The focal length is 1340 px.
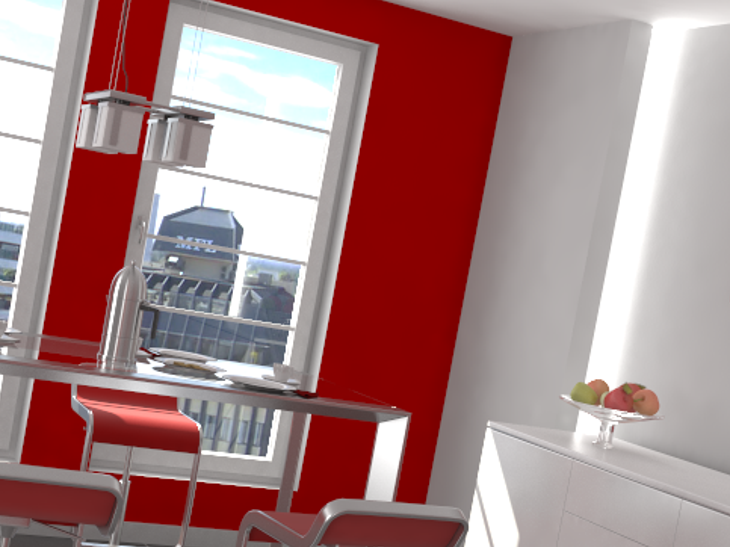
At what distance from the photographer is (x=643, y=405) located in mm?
4949

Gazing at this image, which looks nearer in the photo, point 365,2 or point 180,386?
point 180,386

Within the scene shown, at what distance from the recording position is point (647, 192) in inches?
225

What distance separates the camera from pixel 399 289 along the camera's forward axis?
20.9ft

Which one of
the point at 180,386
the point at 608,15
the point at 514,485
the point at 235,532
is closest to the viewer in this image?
the point at 180,386

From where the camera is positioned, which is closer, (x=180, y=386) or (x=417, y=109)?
(x=180, y=386)

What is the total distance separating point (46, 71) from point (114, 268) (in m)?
0.87

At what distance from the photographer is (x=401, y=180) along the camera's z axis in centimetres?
631

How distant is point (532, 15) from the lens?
595cm

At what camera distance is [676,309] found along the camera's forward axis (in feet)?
17.7

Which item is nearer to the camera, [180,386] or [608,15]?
[180,386]

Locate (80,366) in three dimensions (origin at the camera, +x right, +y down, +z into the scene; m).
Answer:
(-0.74, 0.24, 3.45)

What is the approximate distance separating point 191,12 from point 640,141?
2.03m

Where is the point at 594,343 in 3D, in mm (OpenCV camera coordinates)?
(1002, 308, 5856)

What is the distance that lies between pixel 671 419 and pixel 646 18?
1.65m

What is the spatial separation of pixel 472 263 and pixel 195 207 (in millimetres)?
1384

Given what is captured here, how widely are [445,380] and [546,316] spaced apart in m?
0.83

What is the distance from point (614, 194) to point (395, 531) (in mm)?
2872

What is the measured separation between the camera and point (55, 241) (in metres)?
5.69

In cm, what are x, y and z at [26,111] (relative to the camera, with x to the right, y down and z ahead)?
(-143, -68, 568)

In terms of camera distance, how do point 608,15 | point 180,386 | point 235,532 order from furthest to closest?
point 235,532 > point 608,15 > point 180,386

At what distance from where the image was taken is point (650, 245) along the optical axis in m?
5.62

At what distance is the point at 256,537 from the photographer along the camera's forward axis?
3.39m
